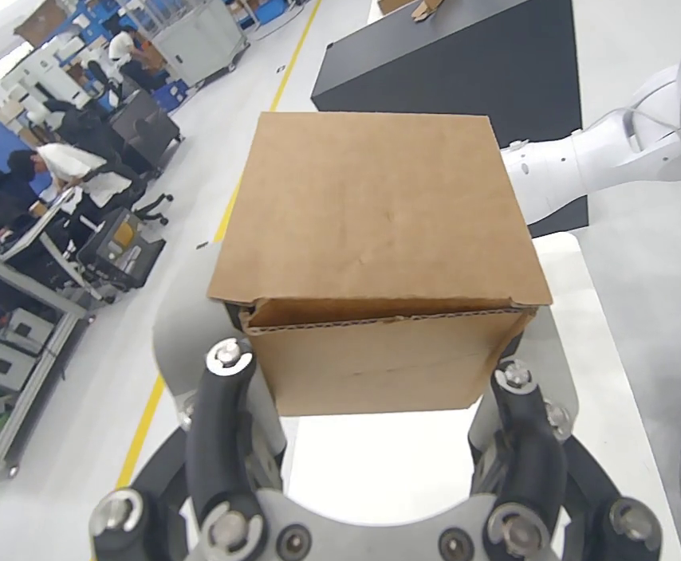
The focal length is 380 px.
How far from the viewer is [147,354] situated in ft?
8.052

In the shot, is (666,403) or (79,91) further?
(79,91)

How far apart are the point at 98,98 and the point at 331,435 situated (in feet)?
16.043

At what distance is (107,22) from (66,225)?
490.8 centimetres

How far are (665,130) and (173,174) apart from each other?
14.832 ft

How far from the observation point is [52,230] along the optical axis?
299.4 cm

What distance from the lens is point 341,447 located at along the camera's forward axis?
713mm

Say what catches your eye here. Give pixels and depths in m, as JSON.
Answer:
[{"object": "black cabinet", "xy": [466, 52], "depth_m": 0.982}]

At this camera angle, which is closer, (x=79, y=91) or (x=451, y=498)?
(x=451, y=498)

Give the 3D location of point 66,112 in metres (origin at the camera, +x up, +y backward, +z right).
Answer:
(1.471, -3.406, -2.405)

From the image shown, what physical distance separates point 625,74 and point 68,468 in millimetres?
3709

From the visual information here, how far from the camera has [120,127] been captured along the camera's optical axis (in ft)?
13.150

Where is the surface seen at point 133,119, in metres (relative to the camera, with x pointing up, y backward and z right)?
(1.741, -4.203, -2.232)

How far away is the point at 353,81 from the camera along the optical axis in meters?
1.098

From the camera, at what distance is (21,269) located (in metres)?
2.912

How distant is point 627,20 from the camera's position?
2.016 metres

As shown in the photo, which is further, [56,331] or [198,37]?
[198,37]

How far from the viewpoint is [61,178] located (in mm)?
3075
